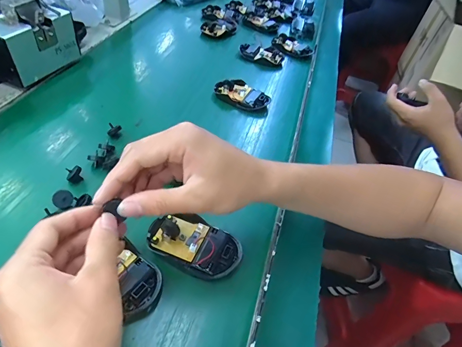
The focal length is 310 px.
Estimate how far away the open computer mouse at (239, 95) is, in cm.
52.5
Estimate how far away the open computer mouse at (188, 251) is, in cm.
32.5
